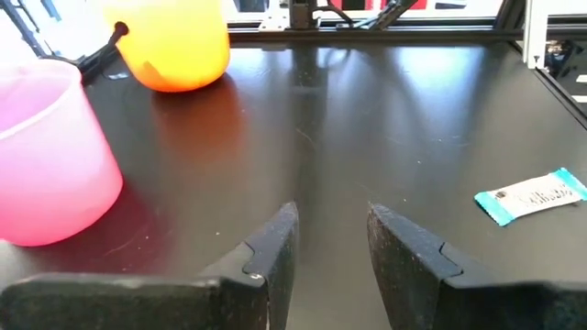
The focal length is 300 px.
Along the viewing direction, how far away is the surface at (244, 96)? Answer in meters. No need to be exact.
That's 0.43 m.
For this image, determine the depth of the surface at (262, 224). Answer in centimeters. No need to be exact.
Close to 27 cm.
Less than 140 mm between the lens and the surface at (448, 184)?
no
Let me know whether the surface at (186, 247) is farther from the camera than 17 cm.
yes
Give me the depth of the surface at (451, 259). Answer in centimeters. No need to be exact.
Around 7 cm.
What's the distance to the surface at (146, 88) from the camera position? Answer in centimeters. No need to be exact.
About 47 cm from the camera.
